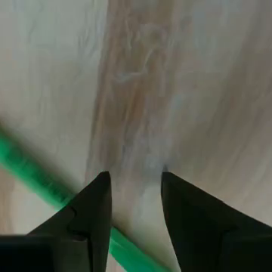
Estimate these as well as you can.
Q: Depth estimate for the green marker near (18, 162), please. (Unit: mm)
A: 103 millimetres
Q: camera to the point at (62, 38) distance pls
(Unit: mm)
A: 85 millimetres
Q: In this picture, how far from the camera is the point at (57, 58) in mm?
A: 88 millimetres
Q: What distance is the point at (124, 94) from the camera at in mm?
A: 95 millimetres
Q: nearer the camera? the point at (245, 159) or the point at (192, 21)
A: the point at (192, 21)
